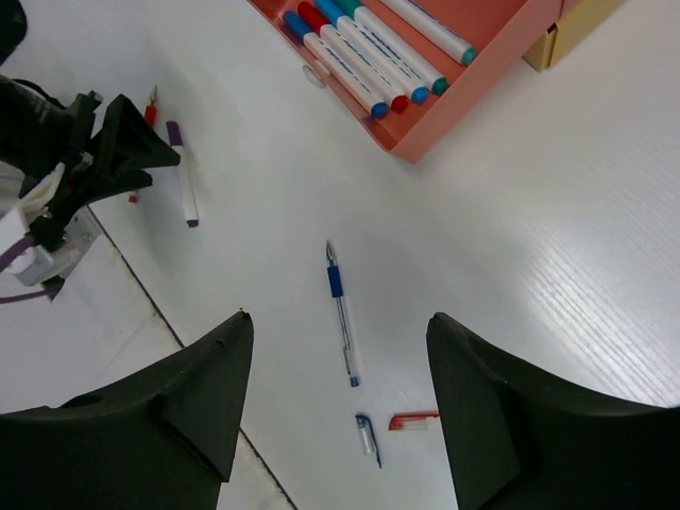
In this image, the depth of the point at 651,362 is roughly 31 cm.
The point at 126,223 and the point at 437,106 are 41 cm apart.
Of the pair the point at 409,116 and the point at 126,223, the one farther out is the point at 126,223.
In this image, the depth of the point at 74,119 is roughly 32 cm.
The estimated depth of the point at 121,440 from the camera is 6 cm.
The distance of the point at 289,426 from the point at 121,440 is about 38 cm.
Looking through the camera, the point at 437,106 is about 24 cm away.
